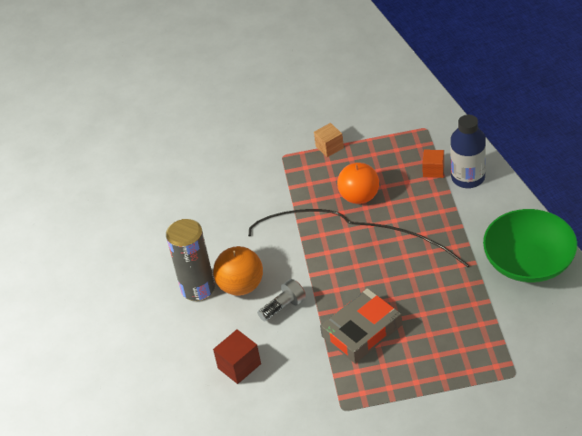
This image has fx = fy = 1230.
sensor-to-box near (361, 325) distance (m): 1.76
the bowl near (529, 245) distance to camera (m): 1.86
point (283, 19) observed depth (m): 2.30
